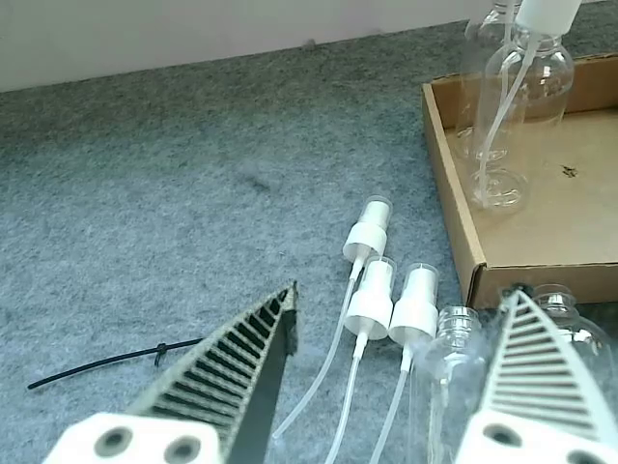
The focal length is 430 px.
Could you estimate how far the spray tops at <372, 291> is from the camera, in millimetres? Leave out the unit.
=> 225
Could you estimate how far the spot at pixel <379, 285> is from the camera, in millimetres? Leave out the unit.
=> 228
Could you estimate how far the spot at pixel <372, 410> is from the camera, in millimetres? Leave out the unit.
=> 205
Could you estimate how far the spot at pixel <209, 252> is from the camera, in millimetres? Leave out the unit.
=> 282
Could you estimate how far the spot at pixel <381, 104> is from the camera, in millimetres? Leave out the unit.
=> 349
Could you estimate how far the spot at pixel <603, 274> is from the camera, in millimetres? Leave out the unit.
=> 196
